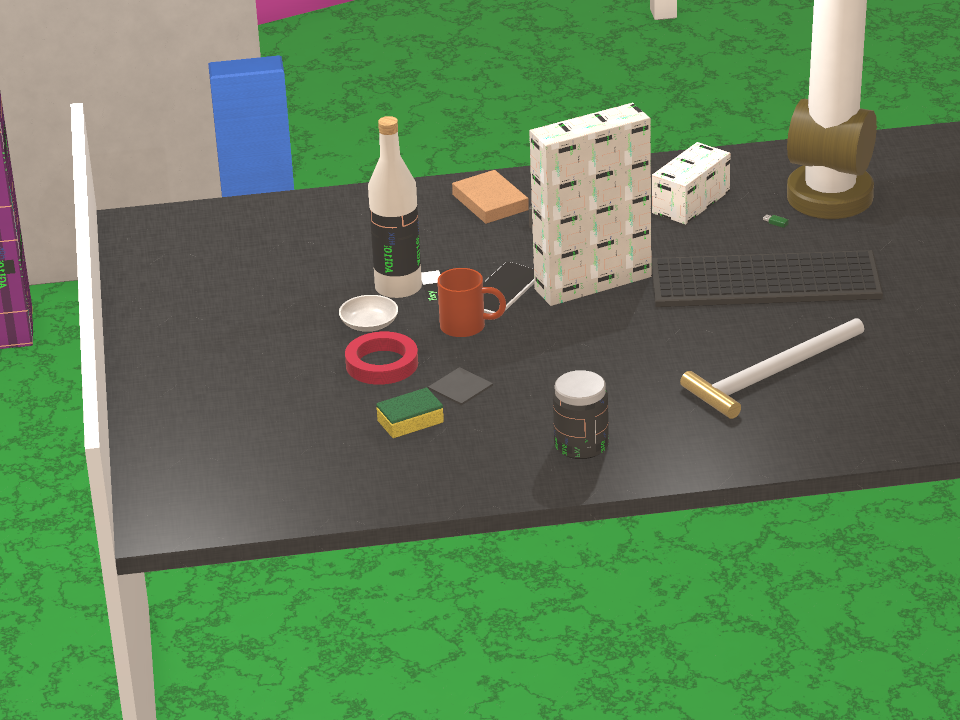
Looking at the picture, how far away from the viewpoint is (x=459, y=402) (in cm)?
431.1

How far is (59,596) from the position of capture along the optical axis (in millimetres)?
5366

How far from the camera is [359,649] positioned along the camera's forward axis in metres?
5.201

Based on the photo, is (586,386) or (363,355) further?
(363,355)

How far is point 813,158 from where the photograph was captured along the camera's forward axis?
15.386ft

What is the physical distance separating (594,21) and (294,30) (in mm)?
764

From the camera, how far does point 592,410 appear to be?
4132mm

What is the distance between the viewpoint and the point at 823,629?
5.198 meters

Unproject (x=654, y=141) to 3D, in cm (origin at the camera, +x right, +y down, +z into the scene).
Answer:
(41.1, -51.5, 672.9)

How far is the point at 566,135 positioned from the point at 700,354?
39.5cm

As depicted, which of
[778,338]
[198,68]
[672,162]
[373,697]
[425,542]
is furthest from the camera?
[198,68]

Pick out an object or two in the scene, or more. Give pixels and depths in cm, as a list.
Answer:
- box [490,196]: 478.0 cm
- bottle [394,219]: 449.2 cm

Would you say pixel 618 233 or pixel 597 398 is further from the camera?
pixel 618 233

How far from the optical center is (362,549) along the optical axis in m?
5.451

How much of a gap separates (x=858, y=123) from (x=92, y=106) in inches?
80.04

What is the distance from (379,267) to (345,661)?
36.79 inches

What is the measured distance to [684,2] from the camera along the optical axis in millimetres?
7329

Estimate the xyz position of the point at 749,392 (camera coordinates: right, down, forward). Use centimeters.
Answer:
(40.6, 4.9, 431.0)
